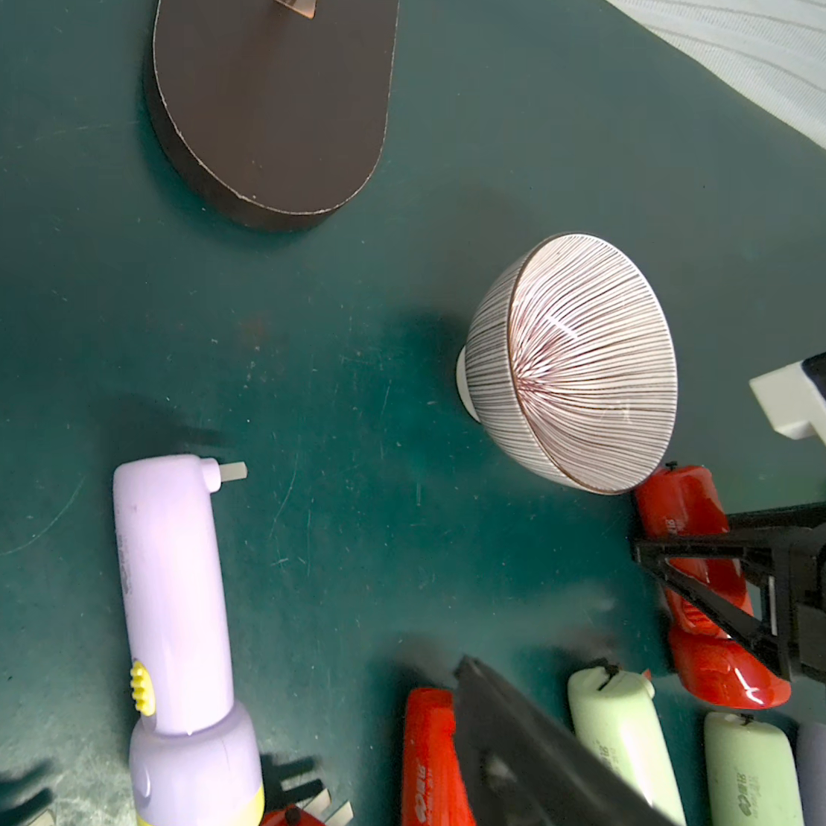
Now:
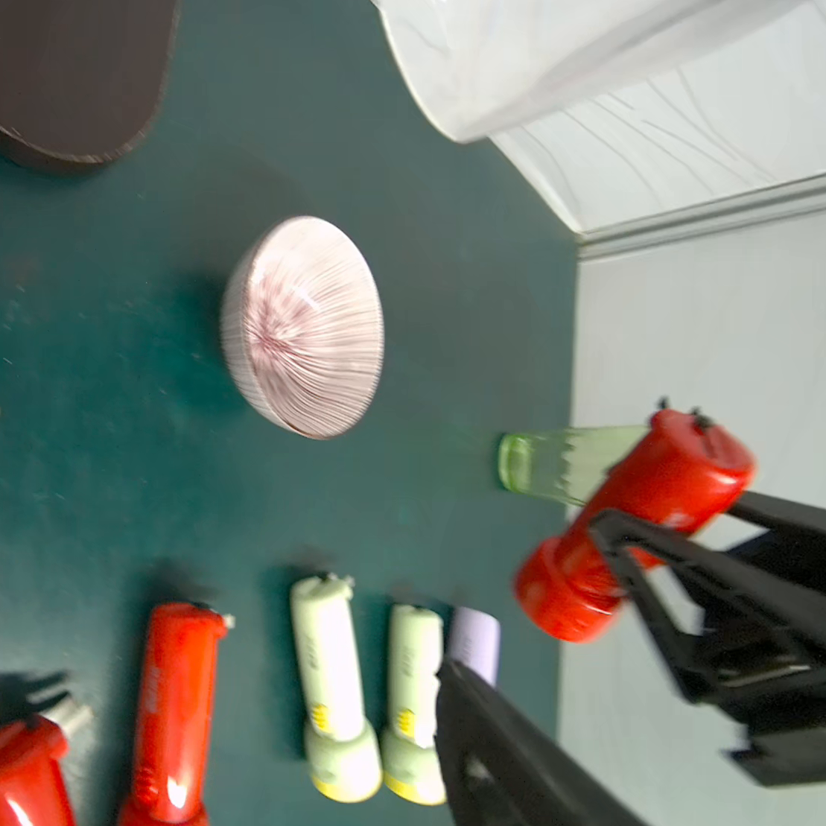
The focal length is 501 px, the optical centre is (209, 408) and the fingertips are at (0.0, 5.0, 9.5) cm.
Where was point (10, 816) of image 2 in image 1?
out of view
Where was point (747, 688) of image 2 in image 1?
out of view
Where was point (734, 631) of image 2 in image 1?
out of view
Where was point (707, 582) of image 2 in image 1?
out of view
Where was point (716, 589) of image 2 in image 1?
out of view
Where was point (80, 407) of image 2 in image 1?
[317, 465]
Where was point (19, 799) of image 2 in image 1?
out of view
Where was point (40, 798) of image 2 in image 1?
out of view
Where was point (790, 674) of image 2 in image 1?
out of view
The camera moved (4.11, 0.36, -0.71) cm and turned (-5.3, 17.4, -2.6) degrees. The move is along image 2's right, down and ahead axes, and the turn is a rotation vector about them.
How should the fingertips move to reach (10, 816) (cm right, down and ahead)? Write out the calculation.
Same point in image 1: out of view, so can't triangulate
Depth ≈ 19.5 cm
Right of the camera ≈ -7.7 cm
Down from the camera ≈ 14.9 cm
Offset = (right, down, depth) - fingertips = (-7.7, 14.9, 19.5) - (0.0, 5.0, 9.5) = (-7.7, 9.9, 10.0) cm
Is that point where the fingertips would close? no
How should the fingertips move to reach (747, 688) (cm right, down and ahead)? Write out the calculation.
Same point in image 1: out of view, so can't triangulate
Depth ≈ 18.2 cm
Right of the camera ≈ 19.6 cm
Down from the camera ≈ 9.6 cm
Offset = (right, down, depth) - fingertips = (19.6, 9.6, 18.2) - (0.0, 5.0, 9.5) = (19.6, 4.6, 8.7) cm
Is that point where the fingertips would close? no
